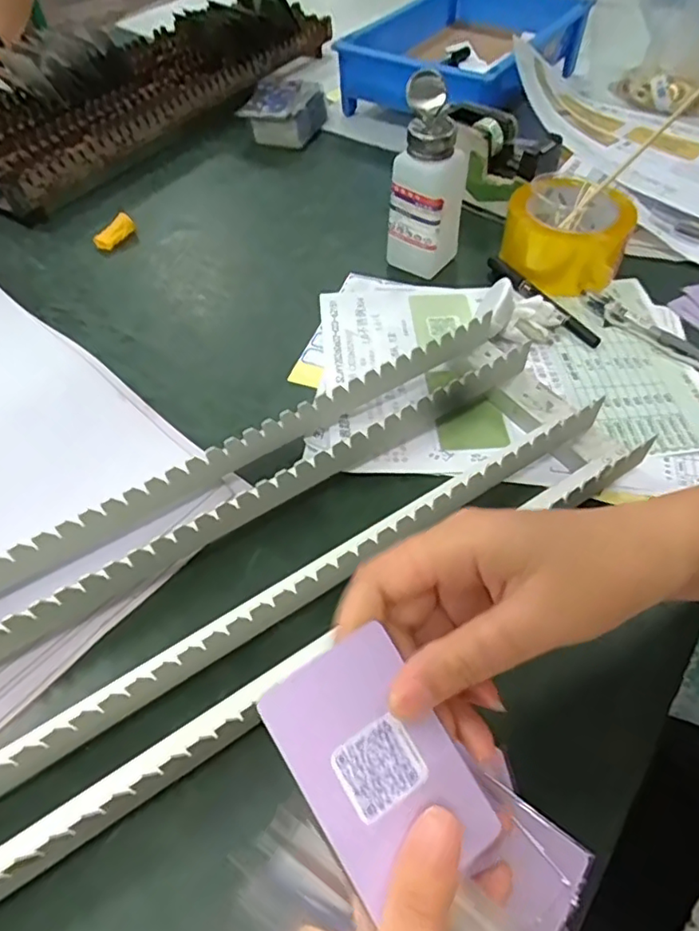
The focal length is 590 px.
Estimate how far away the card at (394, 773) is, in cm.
20.6
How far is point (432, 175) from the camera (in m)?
0.487
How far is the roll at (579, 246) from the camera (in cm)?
55.1
